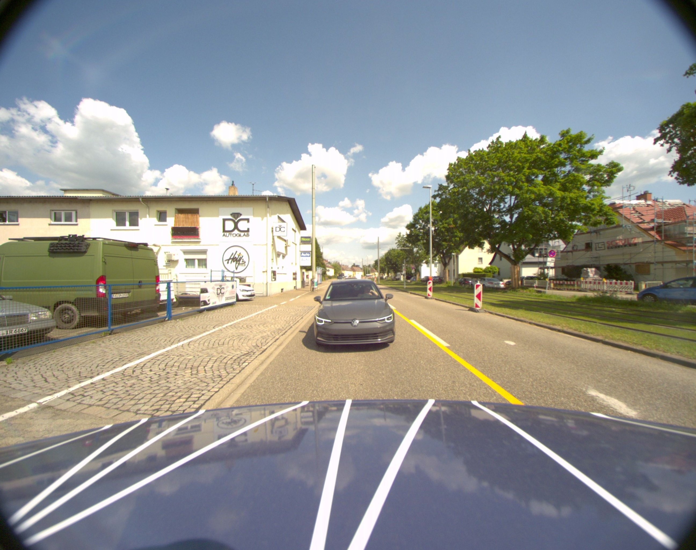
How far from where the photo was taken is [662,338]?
6482 millimetres

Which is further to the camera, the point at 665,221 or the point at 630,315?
the point at 665,221

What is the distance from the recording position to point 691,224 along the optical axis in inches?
878

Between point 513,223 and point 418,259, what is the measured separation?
32.1 metres

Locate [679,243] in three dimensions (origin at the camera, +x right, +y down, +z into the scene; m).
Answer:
(30.35, -3.11, 22.49)

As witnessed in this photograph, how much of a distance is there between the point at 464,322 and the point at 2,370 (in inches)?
424

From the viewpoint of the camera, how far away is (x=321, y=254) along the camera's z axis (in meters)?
72.4

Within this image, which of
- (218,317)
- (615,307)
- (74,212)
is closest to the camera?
(218,317)

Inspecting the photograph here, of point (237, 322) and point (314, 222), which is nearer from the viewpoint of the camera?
point (237, 322)

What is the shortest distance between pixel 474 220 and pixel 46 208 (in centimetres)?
3473

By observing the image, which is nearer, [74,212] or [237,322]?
[237,322]

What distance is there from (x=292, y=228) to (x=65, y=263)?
1838cm

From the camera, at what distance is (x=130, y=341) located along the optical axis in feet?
19.9

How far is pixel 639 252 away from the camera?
23.9 m

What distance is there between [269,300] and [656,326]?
1707 cm

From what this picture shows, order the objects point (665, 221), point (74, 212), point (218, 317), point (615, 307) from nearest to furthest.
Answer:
point (218, 317), point (615, 307), point (74, 212), point (665, 221)

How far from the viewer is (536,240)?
23.0m

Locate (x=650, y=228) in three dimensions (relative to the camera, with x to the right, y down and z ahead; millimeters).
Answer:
(30073, -4880, 24442)

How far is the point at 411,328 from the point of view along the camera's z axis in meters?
7.65

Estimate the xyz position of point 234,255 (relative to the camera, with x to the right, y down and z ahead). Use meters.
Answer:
(-8.40, -1.65, 17.85)

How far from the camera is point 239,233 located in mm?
17787

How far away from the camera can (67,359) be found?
4836 mm

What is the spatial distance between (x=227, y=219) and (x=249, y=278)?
180 inches
